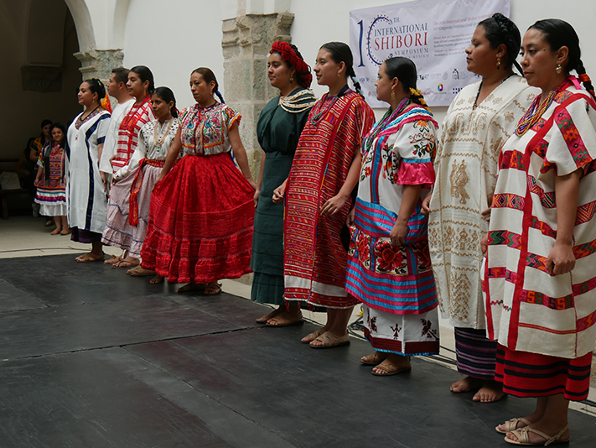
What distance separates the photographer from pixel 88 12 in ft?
27.9

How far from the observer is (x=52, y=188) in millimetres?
9330

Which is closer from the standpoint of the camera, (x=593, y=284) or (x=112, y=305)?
(x=593, y=284)

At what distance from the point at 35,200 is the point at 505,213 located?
812 centimetres

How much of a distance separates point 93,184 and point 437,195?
398 centimetres

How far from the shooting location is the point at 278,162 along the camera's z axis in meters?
4.08

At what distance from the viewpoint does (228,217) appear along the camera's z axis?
16.4 feet

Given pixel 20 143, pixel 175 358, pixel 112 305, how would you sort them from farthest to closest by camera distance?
pixel 20 143 > pixel 112 305 > pixel 175 358

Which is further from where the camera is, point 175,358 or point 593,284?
point 175,358

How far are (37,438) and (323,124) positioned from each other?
2.01m

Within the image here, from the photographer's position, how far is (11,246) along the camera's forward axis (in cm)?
831

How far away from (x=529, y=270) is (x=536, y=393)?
426mm

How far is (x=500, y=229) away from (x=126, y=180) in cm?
386

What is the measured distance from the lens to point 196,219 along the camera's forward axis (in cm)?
501

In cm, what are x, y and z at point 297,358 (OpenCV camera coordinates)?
(0, 67, 363)

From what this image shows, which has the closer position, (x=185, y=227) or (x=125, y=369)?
(x=125, y=369)

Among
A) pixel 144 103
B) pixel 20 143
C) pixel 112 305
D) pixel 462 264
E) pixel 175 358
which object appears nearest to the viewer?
pixel 462 264

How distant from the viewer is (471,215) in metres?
2.93

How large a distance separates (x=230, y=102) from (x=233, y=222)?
5.92 ft

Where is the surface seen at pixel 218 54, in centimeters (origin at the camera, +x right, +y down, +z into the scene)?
(-75, -159, 685)

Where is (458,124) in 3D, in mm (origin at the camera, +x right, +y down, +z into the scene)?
(649, -403, 2962)

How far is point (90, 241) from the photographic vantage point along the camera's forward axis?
6.33 metres

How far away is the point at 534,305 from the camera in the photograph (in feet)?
8.01
